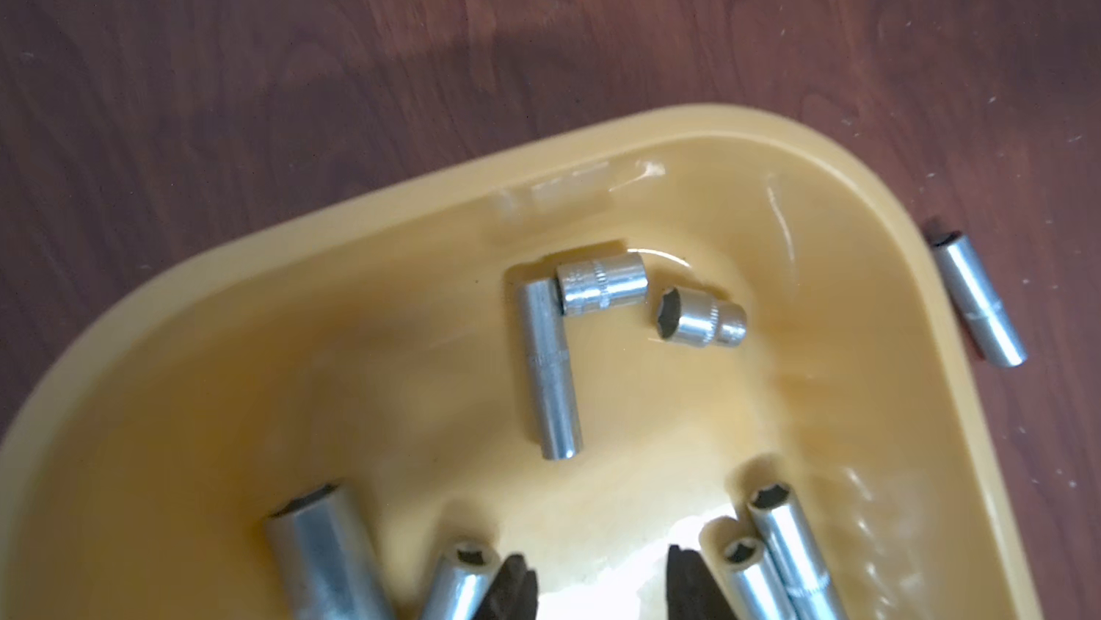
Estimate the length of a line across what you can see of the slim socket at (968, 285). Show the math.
Real size ≈ 5.0 cm
Opposite edges: (943, 237), (1011, 366)
Size in pixels = √((1011 - 943)² + (366 - 237)²) = 146 px
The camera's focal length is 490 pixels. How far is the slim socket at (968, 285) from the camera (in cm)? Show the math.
Depth = focal length × real size / size in pixels = 490 × 5.0 / 146 = 16.8 cm
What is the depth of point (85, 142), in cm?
12.7
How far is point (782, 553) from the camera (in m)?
0.148
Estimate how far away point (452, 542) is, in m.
0.137
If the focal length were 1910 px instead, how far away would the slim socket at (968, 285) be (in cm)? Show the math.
Depth = focal length × real size / size in pixels = 1910 × 5.0 / 146 = 65.4 cm
